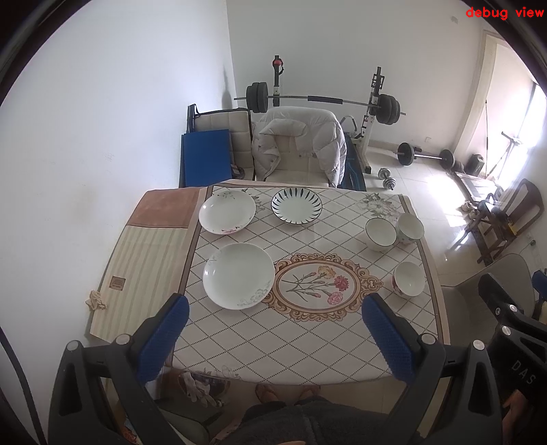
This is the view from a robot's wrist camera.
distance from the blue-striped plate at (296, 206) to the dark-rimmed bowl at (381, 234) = 31 centimeters
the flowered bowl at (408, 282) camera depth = 54 centimeters
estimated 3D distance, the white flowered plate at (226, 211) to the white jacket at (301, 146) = 70 centimeters
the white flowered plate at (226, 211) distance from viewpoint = 75 centimeters
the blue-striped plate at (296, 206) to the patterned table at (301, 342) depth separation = 27 centimeters
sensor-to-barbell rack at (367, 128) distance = 186 centimeters
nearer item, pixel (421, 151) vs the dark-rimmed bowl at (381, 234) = The dark-rimmed bowl at (381, 234)
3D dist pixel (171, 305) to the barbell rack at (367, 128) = 234 centimeters
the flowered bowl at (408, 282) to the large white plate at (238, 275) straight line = 52 centimeters
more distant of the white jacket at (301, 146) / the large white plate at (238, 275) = The white jacket
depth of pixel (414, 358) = 6 centimeters
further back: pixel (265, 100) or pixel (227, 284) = Pixel (265, 100)
